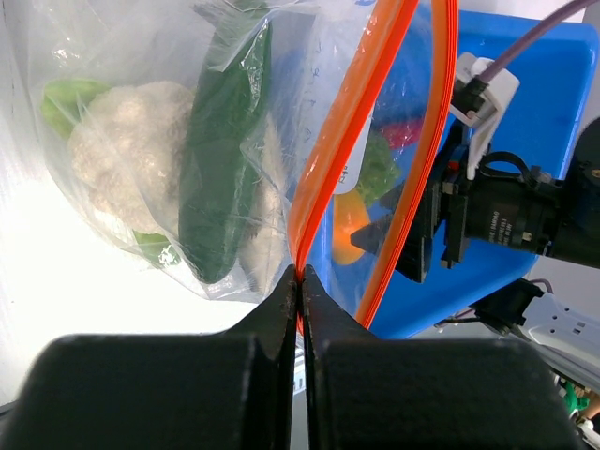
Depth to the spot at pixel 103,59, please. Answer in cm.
Approximately 25.5 centimetres.
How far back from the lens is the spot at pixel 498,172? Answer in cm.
Roughly 25.9 centimetres.
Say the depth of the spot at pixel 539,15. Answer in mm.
526 millimetres or so.
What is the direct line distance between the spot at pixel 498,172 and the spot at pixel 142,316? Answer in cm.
32.7 centimetres or so.
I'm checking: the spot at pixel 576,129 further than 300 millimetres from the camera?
Yes
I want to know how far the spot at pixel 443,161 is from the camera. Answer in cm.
The depth is 25.9 centimetres.
